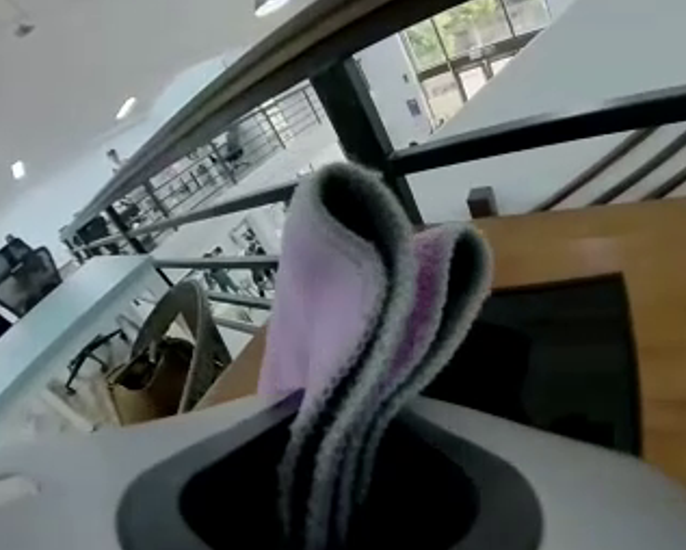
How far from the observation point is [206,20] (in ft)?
15.224

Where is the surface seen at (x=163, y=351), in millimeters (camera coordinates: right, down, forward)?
(-551, 247, 946)

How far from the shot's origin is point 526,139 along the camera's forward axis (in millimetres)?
406

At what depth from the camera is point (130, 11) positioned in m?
3.702

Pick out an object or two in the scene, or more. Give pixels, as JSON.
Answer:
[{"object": "folded cloth", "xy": [355, 332]}, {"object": "black telephone", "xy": [572, 351]}]

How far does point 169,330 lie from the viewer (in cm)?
112.3

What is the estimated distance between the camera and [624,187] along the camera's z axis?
4.547ft

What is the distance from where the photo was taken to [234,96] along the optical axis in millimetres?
504

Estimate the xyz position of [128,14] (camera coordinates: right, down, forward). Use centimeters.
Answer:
(-343.6, -404.3, 370.4)

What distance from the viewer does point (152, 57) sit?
179.65 inches

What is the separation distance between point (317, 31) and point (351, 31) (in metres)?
0.048

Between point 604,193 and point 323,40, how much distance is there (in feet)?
5.857

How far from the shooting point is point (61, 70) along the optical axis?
3.579 m
